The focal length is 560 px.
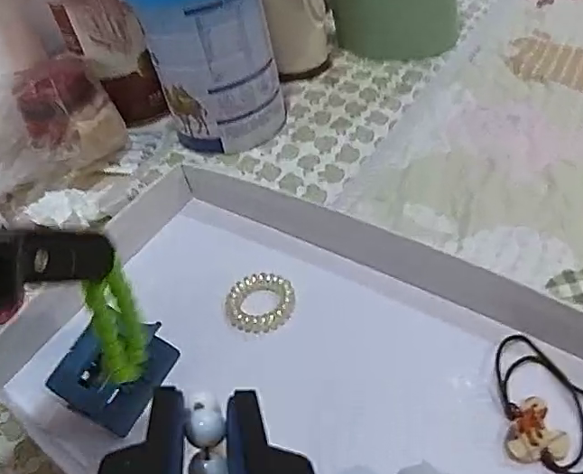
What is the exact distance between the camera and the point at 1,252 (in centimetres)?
11.2

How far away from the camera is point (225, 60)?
395mm

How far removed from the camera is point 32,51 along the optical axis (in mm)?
457

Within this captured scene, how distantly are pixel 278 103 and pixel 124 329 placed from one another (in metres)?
0.302

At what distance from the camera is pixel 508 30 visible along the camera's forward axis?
1.778 feet

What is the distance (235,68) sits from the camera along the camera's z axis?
404 millimetres

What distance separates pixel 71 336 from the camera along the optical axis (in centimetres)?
33.9

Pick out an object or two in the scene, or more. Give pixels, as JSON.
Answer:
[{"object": "green bracelet", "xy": [117, 323]}, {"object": "blue hair clip", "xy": [113, 382]}, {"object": "white pearl bracelet", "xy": [205, 445]}]

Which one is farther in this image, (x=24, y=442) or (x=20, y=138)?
(x=20, y=138)

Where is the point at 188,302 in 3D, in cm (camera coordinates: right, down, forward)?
(-6.5, 4.2, 34.5)

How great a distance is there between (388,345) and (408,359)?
1.5 cm

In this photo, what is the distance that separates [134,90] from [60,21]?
9.9 cm

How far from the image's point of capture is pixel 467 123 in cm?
43.8

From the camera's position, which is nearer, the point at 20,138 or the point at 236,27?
the point at 236,27

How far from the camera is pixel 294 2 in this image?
0.444 m

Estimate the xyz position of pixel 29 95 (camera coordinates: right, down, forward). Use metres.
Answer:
(-0.218, -0.123, 0.420)

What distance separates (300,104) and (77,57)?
20.6 centimetres
